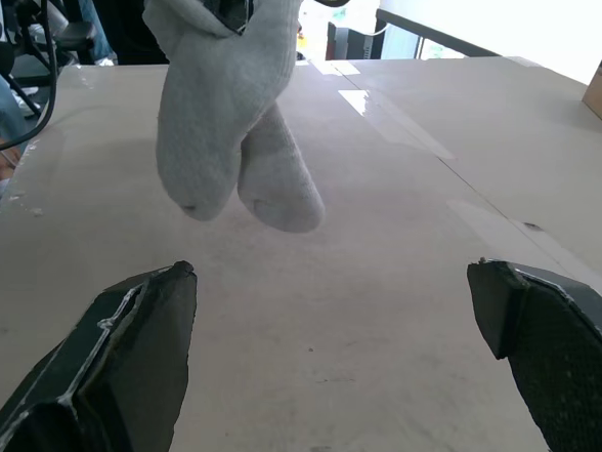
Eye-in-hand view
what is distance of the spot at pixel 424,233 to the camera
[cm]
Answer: Approx. 29.7 centimetres
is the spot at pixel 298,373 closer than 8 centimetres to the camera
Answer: Nope
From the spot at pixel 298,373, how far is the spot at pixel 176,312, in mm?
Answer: Approx. 130 millimetres
